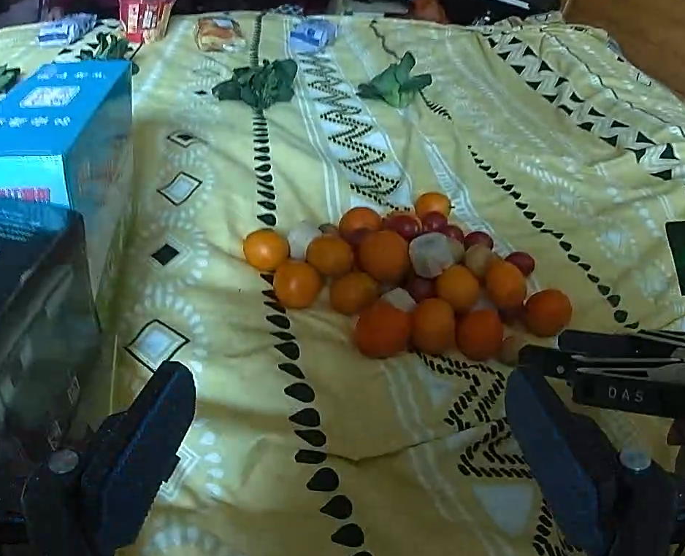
the point at 434,429 observed depth (millimeters)	271
the point at 659,226 to the point at 623,93 dist (millimeters)	485
the point at 402,79 depth (millimeters)	718
the point at 60,535 camera distance (millimeters)	50
larger camera distance the point at 659,226 or the point at 194,32	point at 194,32
